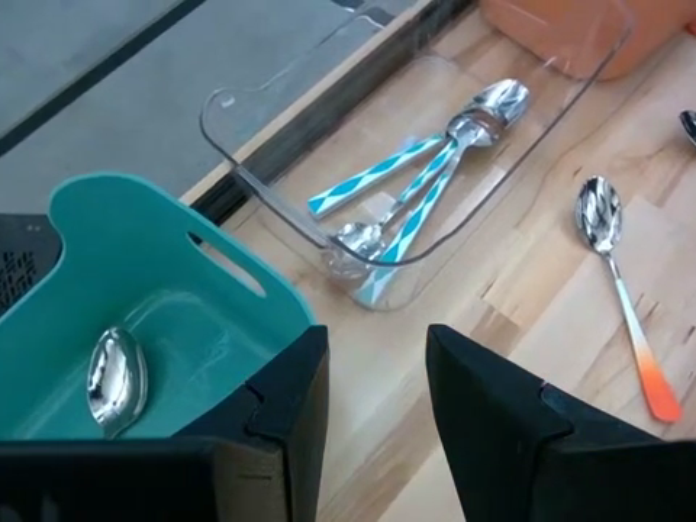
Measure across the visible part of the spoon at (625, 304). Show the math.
Physical span ≈ 16.6 cm
Opposite edges: (588, 180), (660, 419)
Apparent span = √((660 − 588)² + (419 − 180)²) = 250 px
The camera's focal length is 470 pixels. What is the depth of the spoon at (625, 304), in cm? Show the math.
Distance = focal length × physical span / apparent span = 470 × 16.6 / 250 = 31.2 cm
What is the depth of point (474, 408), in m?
0.08
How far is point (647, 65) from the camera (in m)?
0.41
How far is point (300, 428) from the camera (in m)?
0.07
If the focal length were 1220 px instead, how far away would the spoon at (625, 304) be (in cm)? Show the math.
Distance = focal length × physical span / apparent span = 1220 × 16.6 / 250 = 81.0 cm
